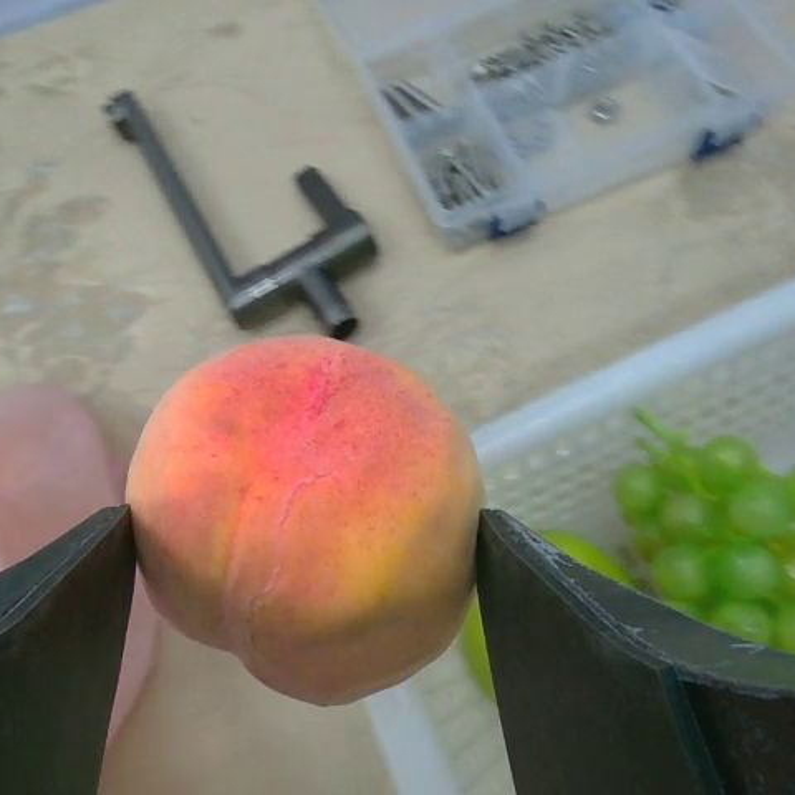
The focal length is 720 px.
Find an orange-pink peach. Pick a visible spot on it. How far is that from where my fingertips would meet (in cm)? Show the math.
Where the fingertips would meet: at (309, 535), depth ≈ 14.8 cm
Orange-pink peach: at (307, 492), depth ≈ 12.8 cm
Ahead = object depth − fingertip depth = 12.8 − 14.8 = -2.0 cm
Right of the fingertips ≈ 0.0 cm
Down from the fingertips ≈ -1.1 cm
Straight-line distance = √(ahead² + right² + down²) = √((-2.0)² + 0.0² + (-1.1)²) = 2.3 cm
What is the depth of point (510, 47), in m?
0.431
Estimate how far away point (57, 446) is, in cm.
32.7
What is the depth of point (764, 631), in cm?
22.9
